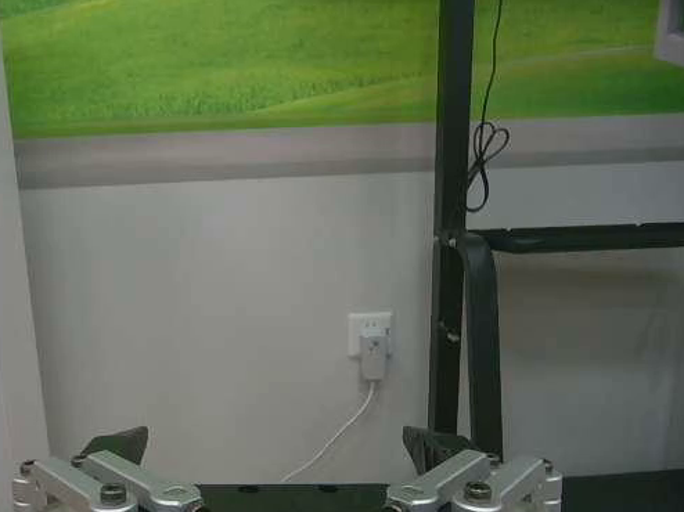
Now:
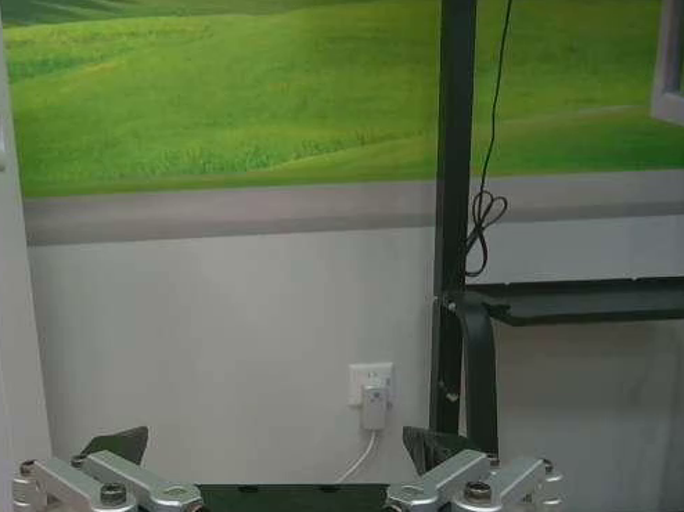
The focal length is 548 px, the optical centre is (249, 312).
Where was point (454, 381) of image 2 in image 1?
[456, 321]
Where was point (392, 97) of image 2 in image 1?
[391, 36]
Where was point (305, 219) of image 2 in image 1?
[302, 162]
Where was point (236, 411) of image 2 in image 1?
[232, 362]
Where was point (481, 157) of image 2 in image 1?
[481, 96]
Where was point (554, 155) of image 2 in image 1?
[556, 98]
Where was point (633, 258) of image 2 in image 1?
[636, 205]
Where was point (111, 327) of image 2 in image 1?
[105, 274]
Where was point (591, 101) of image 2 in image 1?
[594, 42]
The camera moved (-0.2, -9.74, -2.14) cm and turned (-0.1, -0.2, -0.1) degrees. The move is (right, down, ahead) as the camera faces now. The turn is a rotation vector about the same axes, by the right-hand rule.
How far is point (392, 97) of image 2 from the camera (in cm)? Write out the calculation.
Match in image 1: (391, 36)
Lens distortion: small
Corrected for the turn = (391, 36) rotated by (0.1, 0.2, 0.1) degrees = (394, 35)
Parallax in y = 35 - 97 = -62 px
Pixels from centre = 35 - 312 = -277 px
Depth = (focal length × move down - pixels from centre × move ahead) / parallax = (548 × (-9.74) - (-277) × (-2.14)) / (-62) = (-5337.52 - 592.78) / (-62) = -5930.3 / (-62) = 95.7 cm
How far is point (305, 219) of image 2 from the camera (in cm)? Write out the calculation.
Match in image 1: (302, 162)
Lens distortion: small
Corrected for the turn = (302, 162) rotated by (0.1, 0.2, 0.1) degrees = (304, 161)
Parallax in y = 161 - 219 = -58 px
Pixels from centre = 161 - 312 = -151 px
Depth = (focal length × move down - pixels from centre × move ahead) / parallax = (548 × (-9.74) - (-151) × (-2.14)) / (-58) = (-5337.52 - 323.14) / (-58) = -5660.66 / (-58) = 97.6 cm
